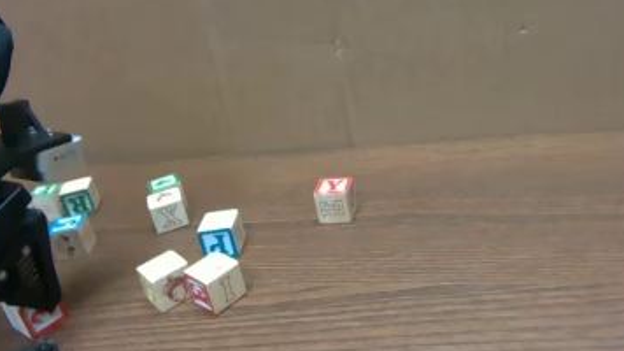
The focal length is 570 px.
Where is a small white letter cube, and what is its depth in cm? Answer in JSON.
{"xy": [162, 272], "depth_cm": 42.5}
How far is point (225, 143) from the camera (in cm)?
69.9
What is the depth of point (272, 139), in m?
0.683
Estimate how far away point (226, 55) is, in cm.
64.6
